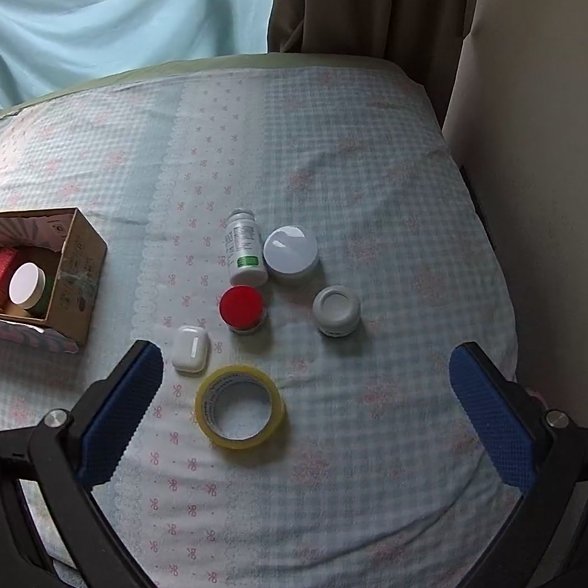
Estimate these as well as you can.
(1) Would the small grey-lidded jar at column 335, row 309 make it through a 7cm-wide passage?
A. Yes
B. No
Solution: A
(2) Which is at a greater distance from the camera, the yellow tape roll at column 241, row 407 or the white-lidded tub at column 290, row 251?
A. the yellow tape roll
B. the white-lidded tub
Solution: B
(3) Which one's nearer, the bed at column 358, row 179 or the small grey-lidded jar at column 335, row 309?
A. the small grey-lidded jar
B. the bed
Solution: A
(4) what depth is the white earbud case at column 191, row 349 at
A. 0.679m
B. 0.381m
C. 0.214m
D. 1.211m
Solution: B
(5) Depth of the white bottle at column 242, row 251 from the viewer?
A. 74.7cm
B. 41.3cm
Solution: B
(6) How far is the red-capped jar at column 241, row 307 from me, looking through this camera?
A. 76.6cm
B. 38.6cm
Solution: B
